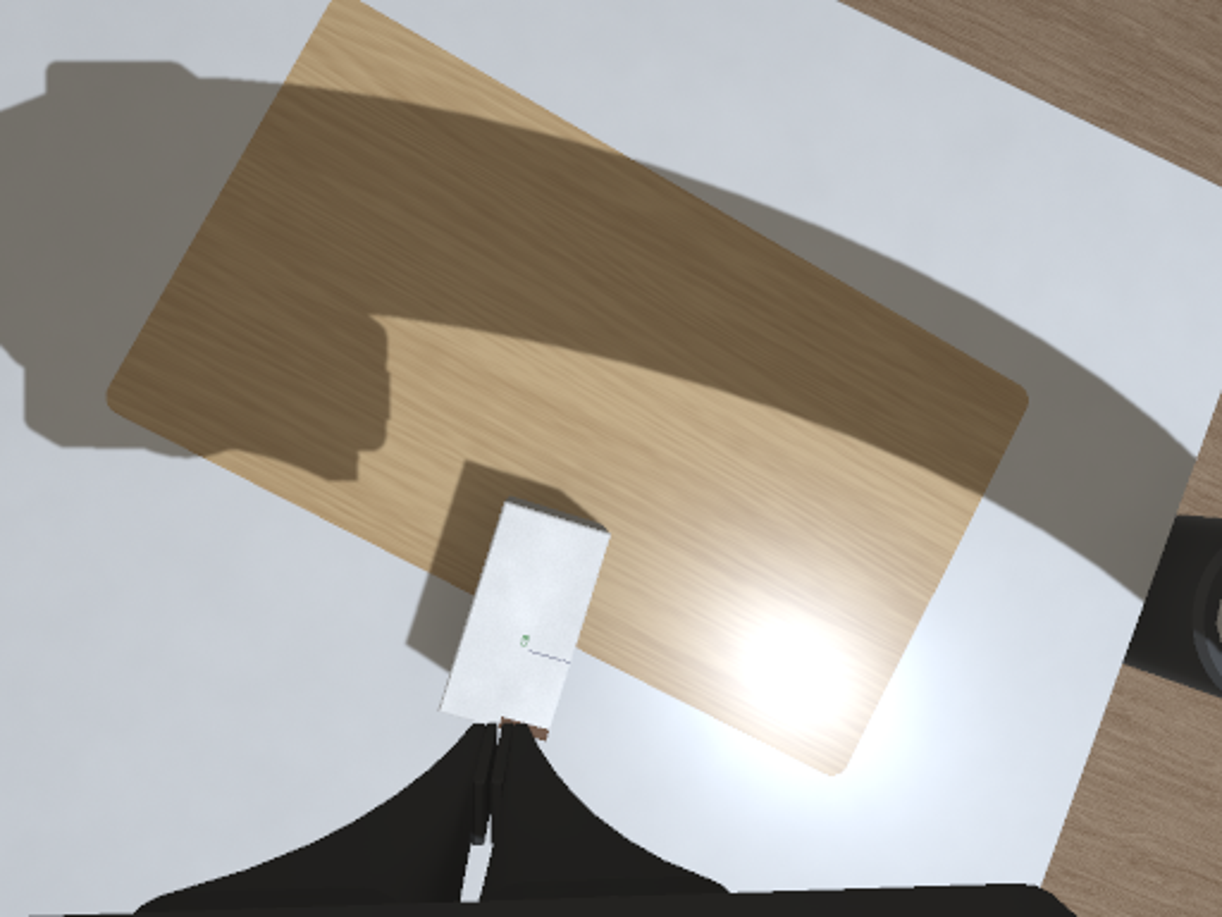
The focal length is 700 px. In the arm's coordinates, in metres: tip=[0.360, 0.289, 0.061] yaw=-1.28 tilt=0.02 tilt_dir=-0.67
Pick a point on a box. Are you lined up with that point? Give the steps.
Box: at (526, 617)
Where the gripper would land: (517, 622)
Gap right in the image: about 0.004 m
Gap up in the image: about 0.002 m
Image right, in the arm's axes = (cos(yaw), sin(yaw)) = (cos(-1.28), sin(-1.28)) = (0.287, -0.958)
Image up, in the arm's axes = (-sin(yaw), cos(yaw)) = (0.958, 0.287)
Move = gap right * image right + gap up * image up = 0.004 * (0.287, -0.958) + 0.002 * (0.958, 0.287) = (0.003, -0.003) m
Target = tip + move = (0.360, 0.289) + (0.003, -0.003) = (0.363, 0.286) m
Length of the move = sqrt(0.003^2 + (-0.003)^2) = 0.004 m
Lined up (within 0.02 m)? 0.004 < 0.02, so yes
